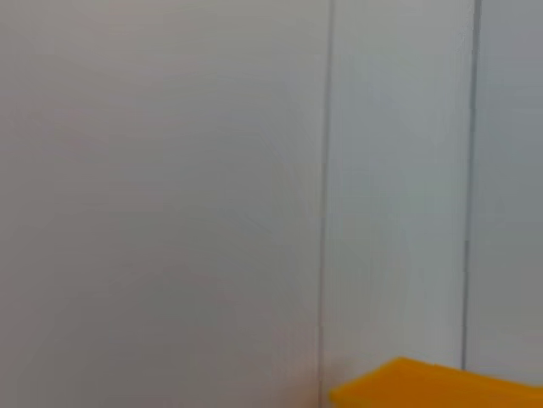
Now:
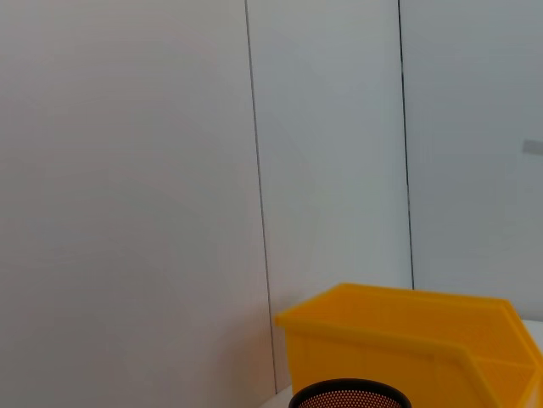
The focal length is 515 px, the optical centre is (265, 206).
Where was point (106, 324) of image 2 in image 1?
[175, 388]
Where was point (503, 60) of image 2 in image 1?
out of view
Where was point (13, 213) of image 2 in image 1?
[103, 268]
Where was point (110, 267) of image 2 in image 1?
[186, 328]
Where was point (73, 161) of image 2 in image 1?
[165, 218]
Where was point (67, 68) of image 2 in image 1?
[171, 125]
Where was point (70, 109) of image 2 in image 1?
[169, 166]
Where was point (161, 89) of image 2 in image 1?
[254, 149]
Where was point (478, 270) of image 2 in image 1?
out of view
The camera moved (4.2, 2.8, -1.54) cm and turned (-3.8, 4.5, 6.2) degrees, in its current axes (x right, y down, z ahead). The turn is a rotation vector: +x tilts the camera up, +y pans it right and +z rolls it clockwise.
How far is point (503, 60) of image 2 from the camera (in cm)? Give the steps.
In image 1: out of view, so can't triangulate
Depth by eye ≈ 78.7 cm
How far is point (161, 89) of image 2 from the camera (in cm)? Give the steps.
In image 1: (254, 149)
Lens distortion: small
Without the rotation = (254, 149) rotated by (3.8, -4.5, -6.2) degrees = (205, 118)
Parallax in x = 205 - 161 = 44 px
Pixels from centre = 205 - 265 = -60 px
Depth = (focal length · move right - pixels from centre · move ahead) / parallax = (515 · 4.2 - (-60) · (-1.54)) / 44 = (2163 - 92.4) / 44 = 2070.6 / 44 = 47.1 cm
